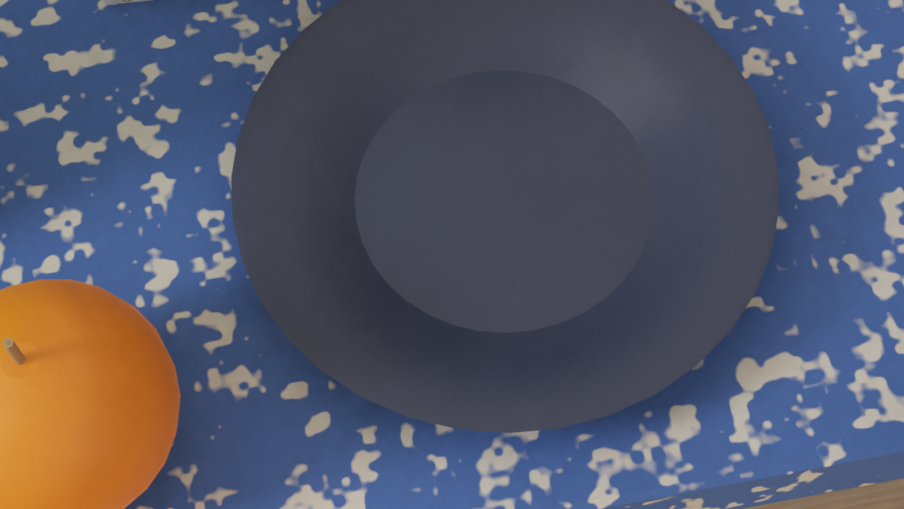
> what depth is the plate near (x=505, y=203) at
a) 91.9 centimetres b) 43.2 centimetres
b
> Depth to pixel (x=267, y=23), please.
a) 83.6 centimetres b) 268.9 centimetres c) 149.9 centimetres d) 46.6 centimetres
d
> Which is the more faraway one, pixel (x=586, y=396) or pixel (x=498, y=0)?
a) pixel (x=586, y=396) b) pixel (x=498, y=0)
b
